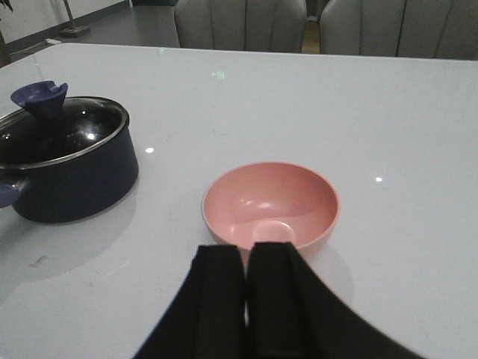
Question: Relative to where the hand is now, is the pink bowl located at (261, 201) left or right?
Answer: right

Question: Left or right of the gripper: the pot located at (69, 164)?
Answer: left

Question: how far do I still have to push forward to be even with the pink bowl
Answer in cm.
Answer: about 28.0 centimetres

Question: From the fingertips, how far forward (along the gripper axis) is the pot, in cm?
Answer: about 26.6 centimetres

